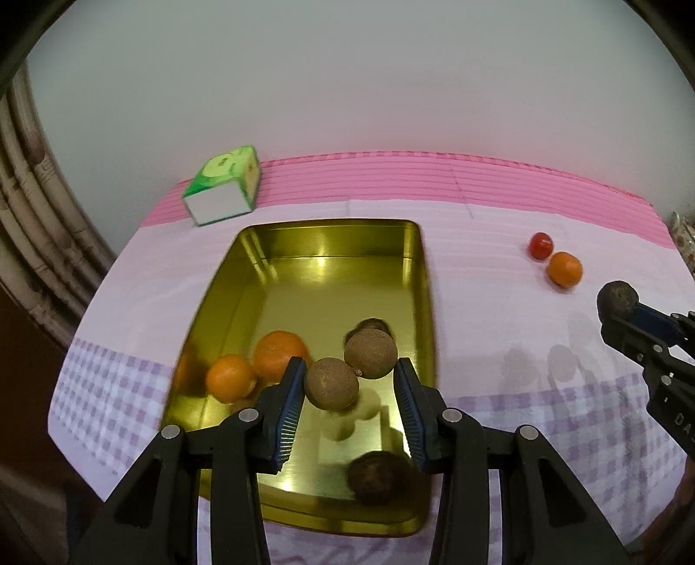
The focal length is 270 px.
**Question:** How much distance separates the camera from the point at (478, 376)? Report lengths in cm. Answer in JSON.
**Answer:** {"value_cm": 18.5}

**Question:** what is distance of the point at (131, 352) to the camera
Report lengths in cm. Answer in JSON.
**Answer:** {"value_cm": 22.6}

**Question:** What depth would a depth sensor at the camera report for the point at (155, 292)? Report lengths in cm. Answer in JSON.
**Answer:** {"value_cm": 28.0}

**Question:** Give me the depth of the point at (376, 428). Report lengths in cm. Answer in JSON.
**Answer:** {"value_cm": 17.2}

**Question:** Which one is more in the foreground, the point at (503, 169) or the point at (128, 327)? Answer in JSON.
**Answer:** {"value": "point at (128, 327)"}

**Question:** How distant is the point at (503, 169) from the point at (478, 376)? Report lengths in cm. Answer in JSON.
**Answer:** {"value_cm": 37.1}

